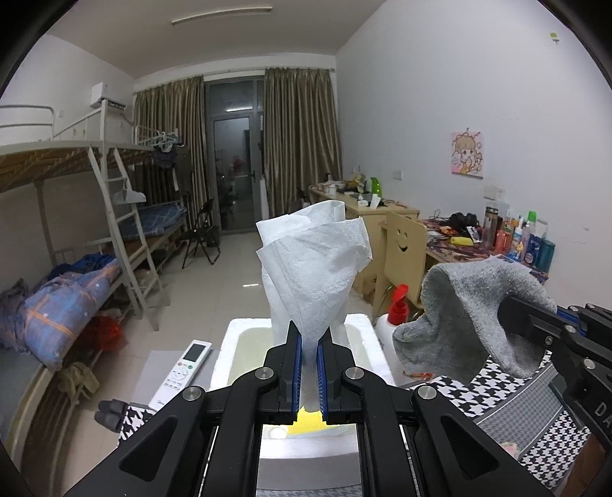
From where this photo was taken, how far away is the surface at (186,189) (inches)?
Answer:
about 117.8 inches
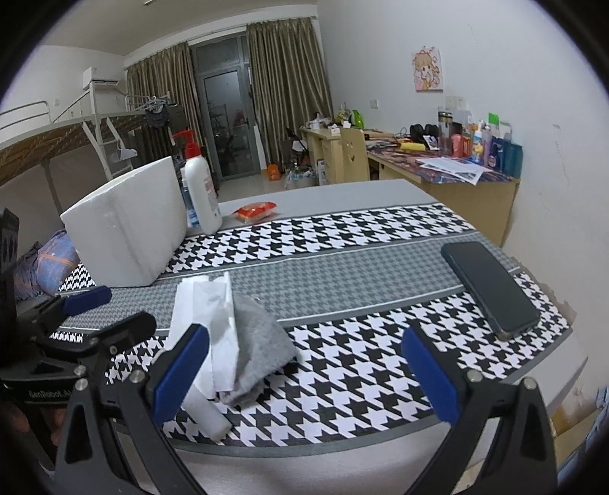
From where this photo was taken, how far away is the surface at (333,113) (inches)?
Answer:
about 123.2 inches
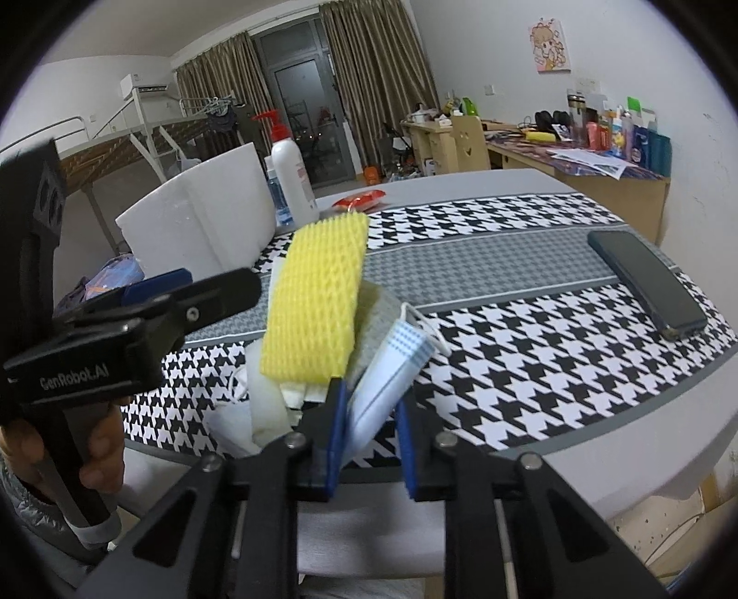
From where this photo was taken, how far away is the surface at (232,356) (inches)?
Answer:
about 9.0 inches
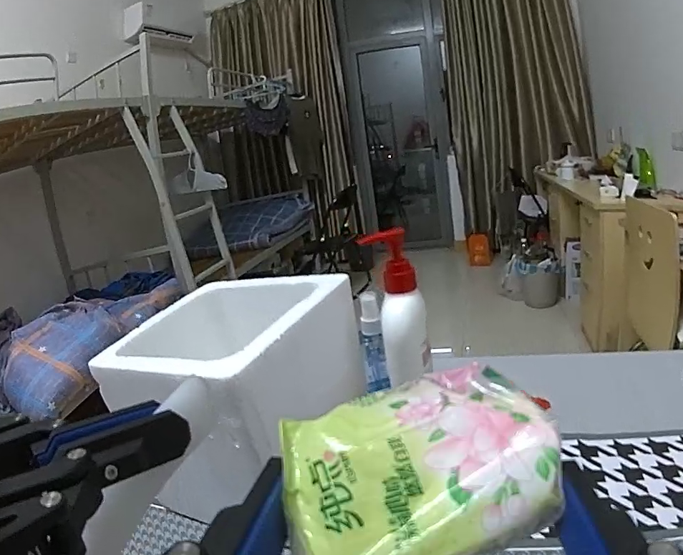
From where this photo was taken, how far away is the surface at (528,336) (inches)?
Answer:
about 82.9 inches
